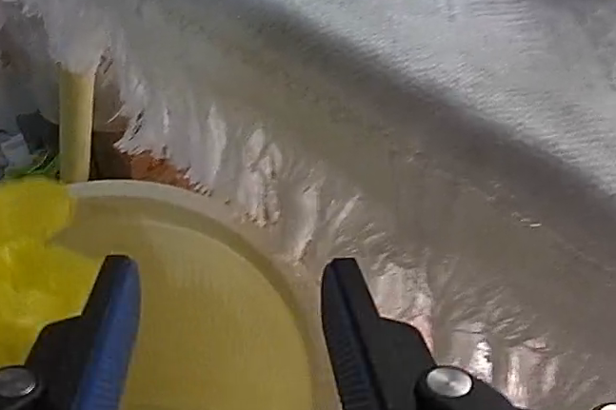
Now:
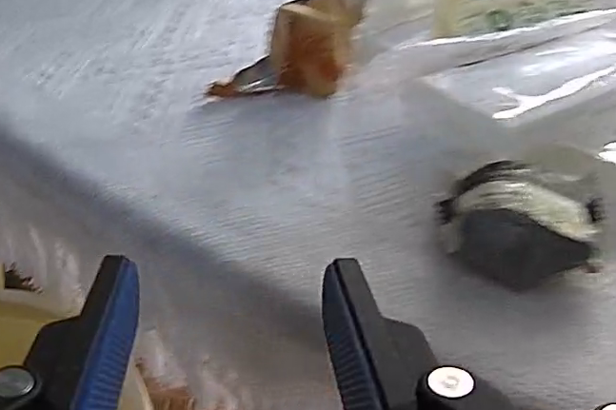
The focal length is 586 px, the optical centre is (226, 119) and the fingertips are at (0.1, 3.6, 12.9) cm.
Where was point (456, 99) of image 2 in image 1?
out of view
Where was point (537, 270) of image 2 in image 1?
out of view
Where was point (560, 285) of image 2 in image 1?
out of view
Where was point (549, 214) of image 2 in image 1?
out of view
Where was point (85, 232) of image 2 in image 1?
[340, 121]
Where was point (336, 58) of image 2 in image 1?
out of view
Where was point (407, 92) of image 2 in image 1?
out of view
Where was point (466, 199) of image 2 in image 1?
out of view
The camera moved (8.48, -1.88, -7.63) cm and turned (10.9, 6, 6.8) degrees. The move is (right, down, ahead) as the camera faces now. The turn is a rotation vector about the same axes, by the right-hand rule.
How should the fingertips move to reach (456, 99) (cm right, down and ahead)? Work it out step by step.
Match in image 1: out of view, so can't triangulate
Estimated depth ~ 22.3 cm
Right of the camera ~ 9.3 cm
Down from the camera ~ -0.8 cm
Offset = (right, down, depth) - fingertips = (9.3, -0.8, 22.3) - (0.1, 3.6, 12.9) = (9.2, -4.4, 9.4) cm
If I closed now, would that point be between the fingertips? no
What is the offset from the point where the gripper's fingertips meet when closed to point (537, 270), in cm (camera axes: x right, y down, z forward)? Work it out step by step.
Match in image 1: out of view, so can't triangulate
Estimated depth ~ 16.3 cm
Right of the camera ~ 9.9 cm
Down from the camera ~ 4.8 cm
Offset = (right, down, depth) - fingertips = (9.9, 4.8, 16.3) - (0.1, 3.6, 12.9) = (9.8, 1.2, 3.4) cm
If I closed now, would that point be between the fingertips? no
